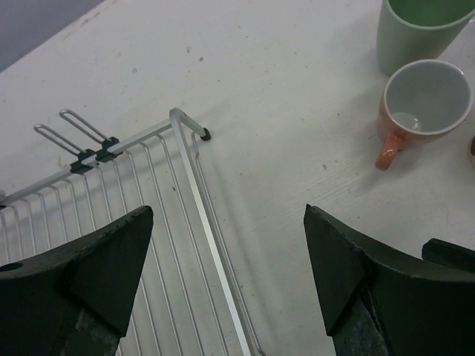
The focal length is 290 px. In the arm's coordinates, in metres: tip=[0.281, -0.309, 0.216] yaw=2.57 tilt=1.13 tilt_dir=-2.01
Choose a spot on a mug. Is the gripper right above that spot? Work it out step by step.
Mug: at (427, 100)
Going straight down, the gripper lands at: (279, 245)
Gap right in the picture ≈ 0.161 m
Gap up in the picture ≈ 0.137 m
Picture right, in the arm's axes = (cos(yaw), sin(yaw)) = (cos(2.57), sin(2.57)) = (-0.841, 0.541)
Picture up, in the arm's axes = (-sin(yaw), cos(yaw)) = (-0.541, -0.841)
Move = gap right × picture right + gap up × picture up = 0.161 × (-0.841, 0.541) + 0.137 × (-0.541, -0.841) = (-0.210, -0.028) m
New position = tip + move = (0.281, -0.309) + (-0.210, -0.028) = (0.071, -0.337) m
Distance to move = √((-0.210)² + (-0.028)²) = 0.212 m
Lined up (within 0.02 m)? 0.212 ≥ 0.02, so no
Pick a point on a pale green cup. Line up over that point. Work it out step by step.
Pale green cup: at (419, 34)
Going straight down, the gripper lands at: (279, 245)
Gap right in the picture ≈ 0.142 m
Gap up in the picture ≈ 0.169 m
Picture right, in the arm's axes = (cos(yaw), sin(yaw)) = (cos(2.57), sin(2.57)) = (-0.841, 0.541)
Picture up, in the arm's axes = (-sin(yaw), cos(yaw)) = (-0.541, -0.841)
Move = gap right × picture right + gap up × picture up = 0.142 × (-0.841, 0.541) + 0.169 × (-0.541, -0.841) = (-0.211, -0.065) m
New position = tip + move = (0.281, -0.309) + (-0.211, -0.065) = (0.070, -0.374) m
Distance to move = √((-0.211)² + (-0.065)²) = 0.221 m
Lined up already (within 0.02 m)? 0.221 ≥ 0.02, so no
